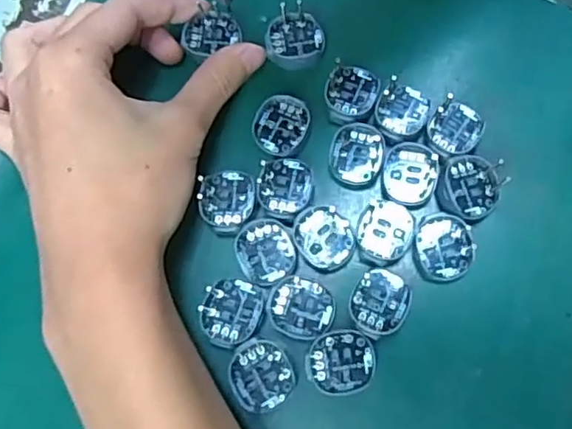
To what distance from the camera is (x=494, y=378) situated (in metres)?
0.251

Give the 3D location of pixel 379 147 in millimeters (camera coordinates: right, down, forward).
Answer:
(44, -32, 270)

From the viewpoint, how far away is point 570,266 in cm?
25.7

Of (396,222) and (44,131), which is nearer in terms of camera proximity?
(44,131)

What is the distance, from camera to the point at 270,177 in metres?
0.271

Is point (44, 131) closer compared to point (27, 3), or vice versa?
point (44, 131)

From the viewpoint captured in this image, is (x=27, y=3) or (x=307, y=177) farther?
(x=27, y=3)

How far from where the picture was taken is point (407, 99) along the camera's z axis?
0.272 m

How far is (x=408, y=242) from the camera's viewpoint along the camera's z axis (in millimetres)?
257

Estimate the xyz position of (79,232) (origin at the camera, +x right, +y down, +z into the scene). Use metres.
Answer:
(-0.074, 0.005, 0.226)

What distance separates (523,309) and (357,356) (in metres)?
0.076

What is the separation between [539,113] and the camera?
26.8cm

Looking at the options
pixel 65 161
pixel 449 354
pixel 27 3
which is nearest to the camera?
pixel 65 161

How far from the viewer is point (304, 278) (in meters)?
0.260

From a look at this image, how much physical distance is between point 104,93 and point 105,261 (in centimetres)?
6.8

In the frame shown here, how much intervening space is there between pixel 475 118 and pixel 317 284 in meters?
0.106

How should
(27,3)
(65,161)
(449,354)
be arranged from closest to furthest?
1. (65,161)
2. (449,354)
3. (27,3)

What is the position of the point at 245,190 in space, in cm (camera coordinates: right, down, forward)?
(-1.8, -1.2, 27.1)

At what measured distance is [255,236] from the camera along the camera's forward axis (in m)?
0.265

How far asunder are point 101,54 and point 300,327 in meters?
0.140

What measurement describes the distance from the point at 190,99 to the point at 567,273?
0.184 meters

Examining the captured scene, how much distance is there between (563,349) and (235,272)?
0.473 ft

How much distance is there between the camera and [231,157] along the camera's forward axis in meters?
0.277
